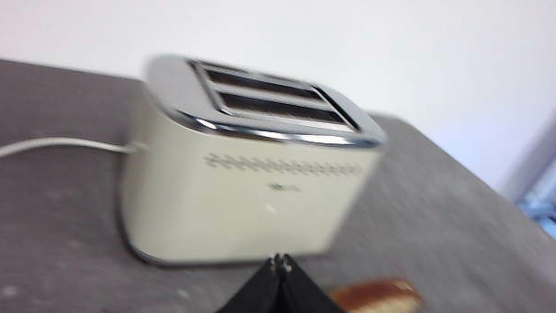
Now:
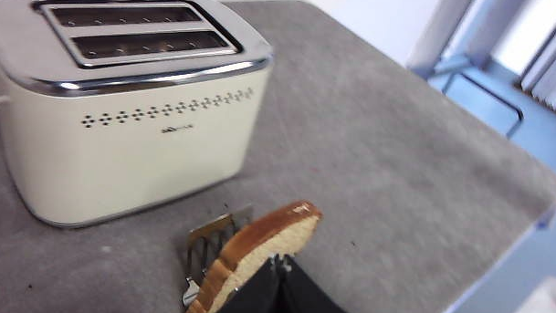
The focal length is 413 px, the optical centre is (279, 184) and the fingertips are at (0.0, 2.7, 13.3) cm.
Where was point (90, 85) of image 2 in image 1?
[223, 128]
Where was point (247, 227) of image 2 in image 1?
[343, 289]
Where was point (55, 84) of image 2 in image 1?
[195, 119]
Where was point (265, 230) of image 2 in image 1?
[362, 294]
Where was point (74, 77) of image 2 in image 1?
[212, 117]
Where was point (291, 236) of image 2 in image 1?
out of view
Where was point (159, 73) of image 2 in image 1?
[282, 131]
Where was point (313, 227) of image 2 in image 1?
out of view
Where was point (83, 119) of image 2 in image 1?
[207, 156]
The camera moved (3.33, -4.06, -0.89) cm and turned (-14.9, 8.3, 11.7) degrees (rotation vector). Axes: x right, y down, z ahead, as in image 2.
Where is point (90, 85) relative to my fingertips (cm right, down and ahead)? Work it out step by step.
Match in image 1: (223, 128)
Lens distortion: small
With the camera's turn undone = (223, 128) rotated by (14.9, -8.3, -11.7) degrees = (131, 29)
Parallax in y = 29 - 85 = -56 px
Pixels from centre = 29 - 184 = -155 px
Depth = (focal length * move down - pixels from centre * move ahead) / parallax = (413 * (-4.06) - (-155) * (-0.89)) / (-56) = (-1676.78 - 137.95) / (-56) = -1814.73 / (-56) = 32.4 cm
Right of the camera ~ -14.7 cm
Down from the camera ~ -7.8 cm
From the fingertips = (right, down, depth) - fingertips = (-14.7, -7.8, 32.4) - (0.0, 2.7, 13.3) = (-14.7, -10.5, 19.1) cm
Would closing now pinch that exact spot? no
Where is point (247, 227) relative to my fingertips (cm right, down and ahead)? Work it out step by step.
Match in image 1: (343, 289)
Lens distortion: small
With the camera's turn undone = (343, 289) rotated by (14.9, -8.3, -11.7) degrees = (290, 171)
Parallax in y = 171 - 227 = -56 px
Pixels from centre = 171 - 184 = -13 px
Depth = (focal length * move down - pixels from centre * move ahead) / parallax = (413 * (-4.06) - (-13) * (-0.89)) / (-56) = (-1676.78 - 11.57) / (-56) = -1688.35 / (-56) = 30.1 cm
Right of the camera = (x - centre x) * depth / focal length = (247 - 279) * 30.1 / 413 = -2.3 cm
Down from the camera = (y - centre y) * depth / focal length = (227 - 184) * 30.1 / 413 = 3.1 cm
From the fingertips = (right, down, depth) - fingertips = (-2.3, 3.1, 30.1) - (0.0, 2.7, 13.3) = (-2.3, 0.4, 16.8) cm
Would closing now pinch that exact spot? no
